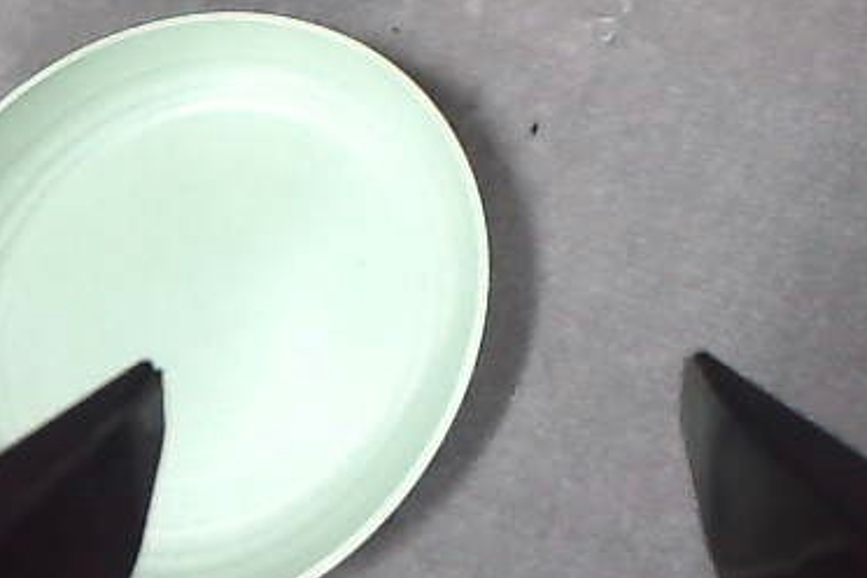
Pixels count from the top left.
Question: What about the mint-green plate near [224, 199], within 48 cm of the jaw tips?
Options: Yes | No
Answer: Yes

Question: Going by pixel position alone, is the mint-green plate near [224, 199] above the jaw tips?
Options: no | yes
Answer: yes

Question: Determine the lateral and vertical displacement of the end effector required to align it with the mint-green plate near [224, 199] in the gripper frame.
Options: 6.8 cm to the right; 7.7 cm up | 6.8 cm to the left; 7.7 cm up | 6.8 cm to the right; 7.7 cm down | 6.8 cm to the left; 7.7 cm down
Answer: 6.8 cm to the left; 7.7 cm down

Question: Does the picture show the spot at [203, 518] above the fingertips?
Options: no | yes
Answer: no

